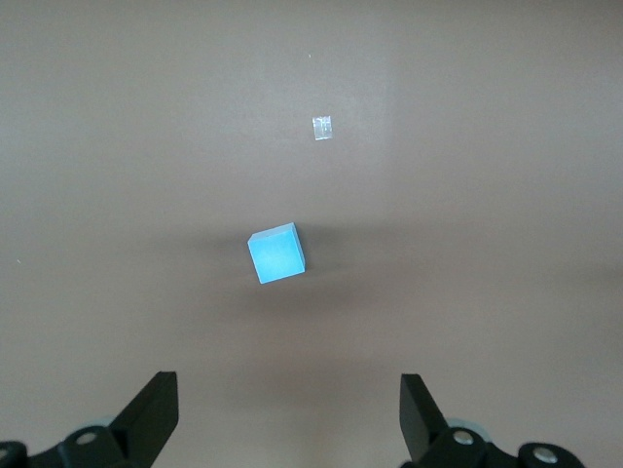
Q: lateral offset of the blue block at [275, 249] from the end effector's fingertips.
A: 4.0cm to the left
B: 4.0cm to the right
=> A: 4.0cm to the left
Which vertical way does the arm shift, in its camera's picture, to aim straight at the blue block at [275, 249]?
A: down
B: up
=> B: up
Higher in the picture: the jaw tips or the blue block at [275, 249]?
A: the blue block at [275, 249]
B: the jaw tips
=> A: the blue block at [275, 249]
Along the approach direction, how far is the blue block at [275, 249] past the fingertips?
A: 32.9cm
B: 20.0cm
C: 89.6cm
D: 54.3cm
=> A: 32.9cm
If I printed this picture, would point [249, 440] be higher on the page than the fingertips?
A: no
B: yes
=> A: no
